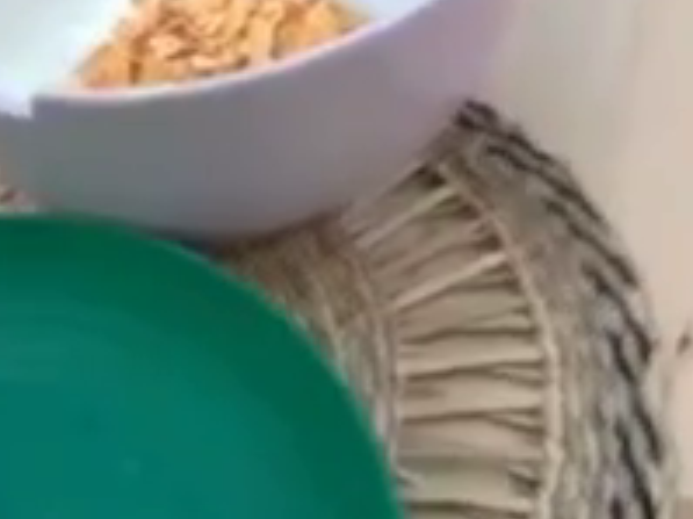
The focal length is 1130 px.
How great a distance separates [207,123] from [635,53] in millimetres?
193

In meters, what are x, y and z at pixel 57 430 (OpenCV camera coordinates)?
(-0.080, 0.047, 0.305)

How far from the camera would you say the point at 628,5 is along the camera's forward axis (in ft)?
1.438

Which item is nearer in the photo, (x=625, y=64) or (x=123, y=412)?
(x=123, y=412)

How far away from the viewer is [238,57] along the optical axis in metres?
0.351

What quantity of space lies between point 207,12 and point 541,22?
132 millimetres

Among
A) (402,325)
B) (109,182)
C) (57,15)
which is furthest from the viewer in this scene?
(57,15)

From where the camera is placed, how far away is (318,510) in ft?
0.878

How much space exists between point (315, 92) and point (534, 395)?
10.2cm

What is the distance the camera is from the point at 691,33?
0.424 metres

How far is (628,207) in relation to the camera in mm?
368

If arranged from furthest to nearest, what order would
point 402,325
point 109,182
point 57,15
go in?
point 57,15 > point 402,325 > point 109,182

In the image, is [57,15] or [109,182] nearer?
[109,182]

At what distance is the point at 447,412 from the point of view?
31.5cm

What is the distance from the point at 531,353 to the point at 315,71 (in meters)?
0.103

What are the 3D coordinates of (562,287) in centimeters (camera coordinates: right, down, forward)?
(5.8, 0.9, 34.0)

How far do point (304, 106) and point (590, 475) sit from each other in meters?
0.116

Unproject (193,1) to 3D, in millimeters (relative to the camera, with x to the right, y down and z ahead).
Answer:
(-49, -80, 364)

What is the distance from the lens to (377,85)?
29.0cm

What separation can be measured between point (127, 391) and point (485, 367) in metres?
0.098

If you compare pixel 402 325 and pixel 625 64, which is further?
pixel 625 64

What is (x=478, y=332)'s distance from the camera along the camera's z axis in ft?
1.094

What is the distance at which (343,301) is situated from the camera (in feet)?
1.129
